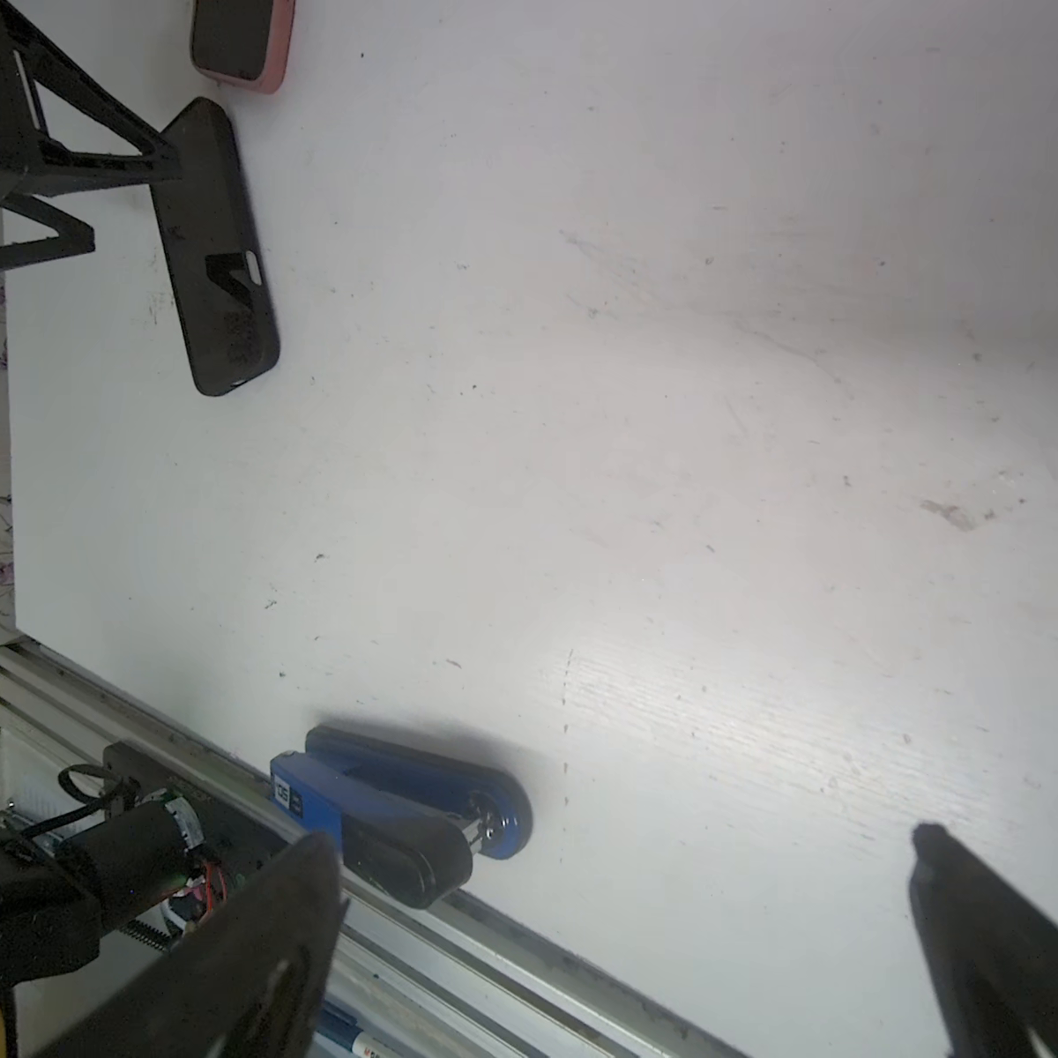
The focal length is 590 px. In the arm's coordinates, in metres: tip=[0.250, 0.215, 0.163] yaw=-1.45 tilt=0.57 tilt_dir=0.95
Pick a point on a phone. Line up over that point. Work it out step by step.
Phone: pixel (234, 63)
Going straight down, the gripper lands at: (787, 627)
Gap right in the picture: about -0.308 m
Gap up in the picture: about 0.269 m
Picture right, in the arm's axes = (cos(yaw), sin(yaw)) = (cos(-1.45), sin(-1.45)) = (0.121, -0.993)
Picture up, in the arm's axes = (-sin(yaw), cos(yaw)) = (0.993, 0.121)
Move = gap right * picture right + gap up * picture up = -0.308 * (0.121, -0.993) + 0.269 * (0.993, 0.121) = (0.230, 0.338) m
Target = tip + move = (0.250, 0.215) + (0.230, 0.338) = (0.480, 0.553) m
Length of the move = sqrt(0.230^2 + 0.338^2) = 0.409 m
Lined up before the move (within 0.02 m)? 0.409 >= 0.02, so no
